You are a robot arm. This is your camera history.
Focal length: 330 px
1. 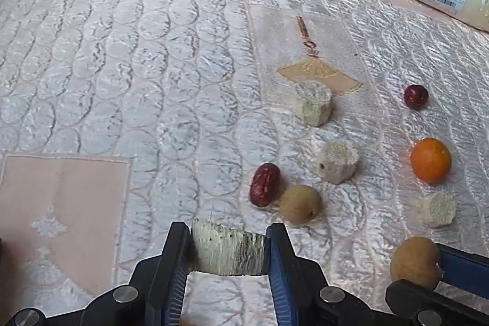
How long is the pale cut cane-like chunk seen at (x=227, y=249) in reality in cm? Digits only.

2.5

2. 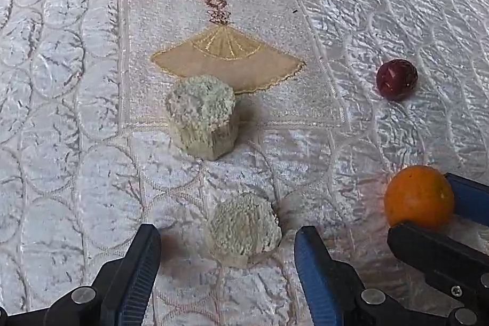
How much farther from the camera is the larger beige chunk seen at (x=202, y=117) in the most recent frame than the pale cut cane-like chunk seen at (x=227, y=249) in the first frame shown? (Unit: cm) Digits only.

2.2

